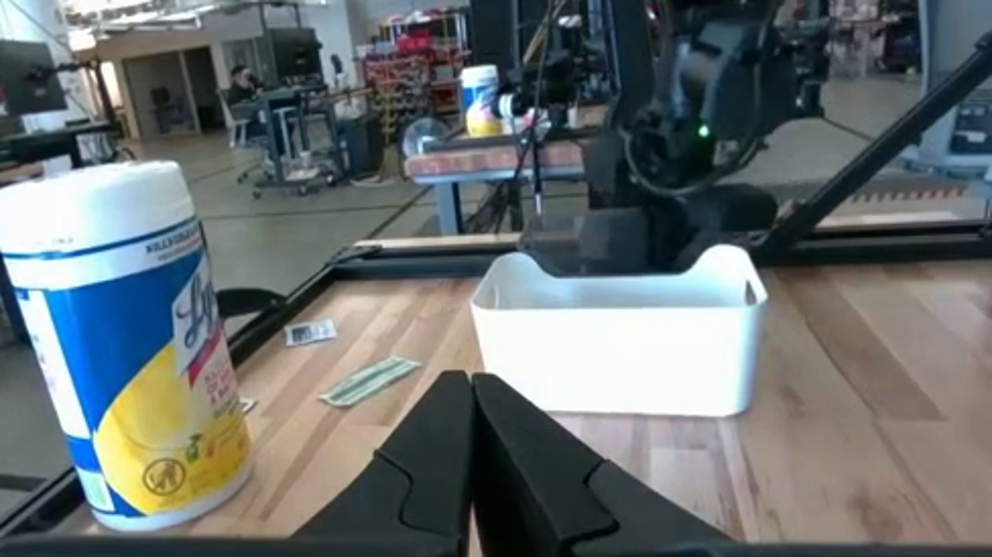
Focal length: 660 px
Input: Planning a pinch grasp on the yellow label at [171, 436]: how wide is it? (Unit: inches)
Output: The yellow label at [171, 436]: about 3.3 in.
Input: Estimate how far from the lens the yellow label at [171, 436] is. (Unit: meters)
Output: Around 0.380 m.
